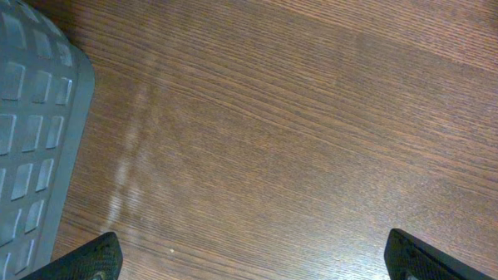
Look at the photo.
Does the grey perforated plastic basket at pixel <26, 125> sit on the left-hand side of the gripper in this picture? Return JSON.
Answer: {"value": true}
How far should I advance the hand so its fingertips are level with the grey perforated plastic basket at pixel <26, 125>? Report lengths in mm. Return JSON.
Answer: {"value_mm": 101}
